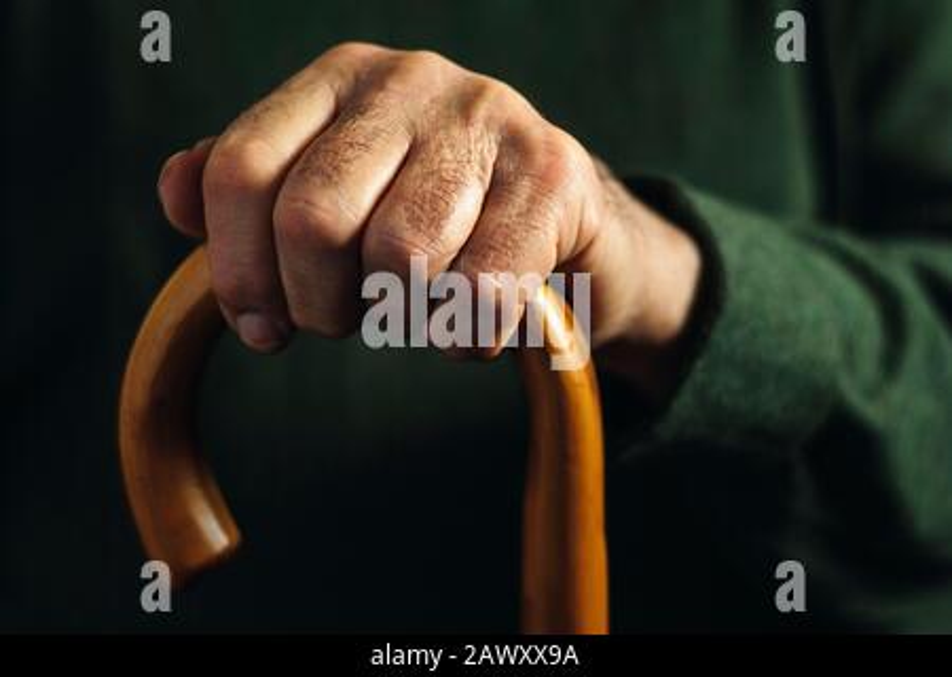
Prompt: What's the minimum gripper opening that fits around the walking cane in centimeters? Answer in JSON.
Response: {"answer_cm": 12.5}

